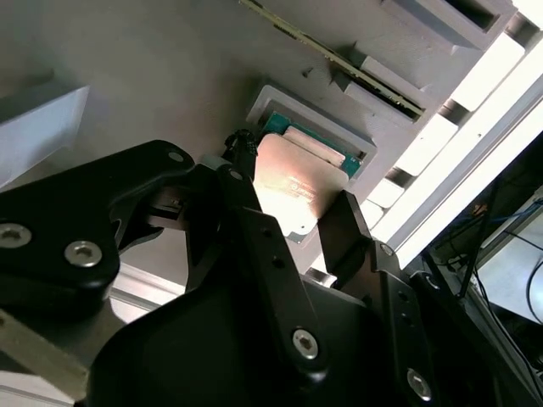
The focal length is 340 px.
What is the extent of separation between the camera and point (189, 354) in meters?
0.06

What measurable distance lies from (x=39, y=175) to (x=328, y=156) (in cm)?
14.7

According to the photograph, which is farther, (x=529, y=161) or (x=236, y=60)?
(x=529, y=161)

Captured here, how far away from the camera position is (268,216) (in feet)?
0.33

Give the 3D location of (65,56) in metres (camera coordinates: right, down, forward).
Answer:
(-0.087, -0.062, 0.141)

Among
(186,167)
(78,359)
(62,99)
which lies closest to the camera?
(78,359)

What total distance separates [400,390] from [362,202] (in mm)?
120

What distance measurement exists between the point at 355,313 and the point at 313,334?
2.6 cm

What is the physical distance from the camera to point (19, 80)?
0.15 meters

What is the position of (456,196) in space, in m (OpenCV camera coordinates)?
(0.102, -0.003, 0.182)

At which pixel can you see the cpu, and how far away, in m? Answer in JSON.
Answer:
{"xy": [293, 182], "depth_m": 0.149}

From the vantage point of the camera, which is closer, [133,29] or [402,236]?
[133,29]

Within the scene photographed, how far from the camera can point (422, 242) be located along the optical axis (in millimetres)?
199

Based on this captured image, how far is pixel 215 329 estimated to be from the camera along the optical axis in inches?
2.68

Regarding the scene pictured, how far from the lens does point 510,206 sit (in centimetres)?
107.2

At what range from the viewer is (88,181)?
0.09m

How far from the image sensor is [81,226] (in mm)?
73

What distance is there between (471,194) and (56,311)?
192 millimetres

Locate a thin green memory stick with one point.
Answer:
(339, 64)
